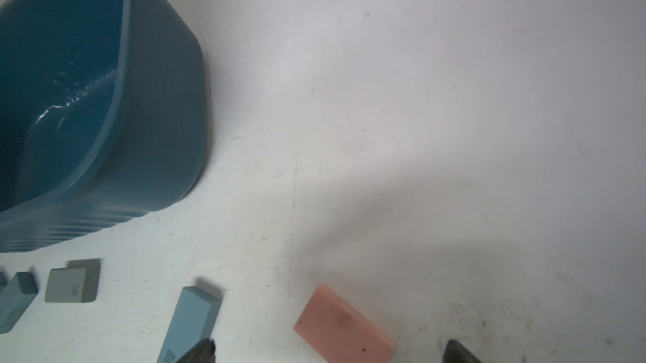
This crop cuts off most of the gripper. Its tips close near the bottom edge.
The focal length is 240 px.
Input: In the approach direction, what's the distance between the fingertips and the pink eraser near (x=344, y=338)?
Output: 16 mm
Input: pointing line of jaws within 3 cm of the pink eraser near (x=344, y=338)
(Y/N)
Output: Y
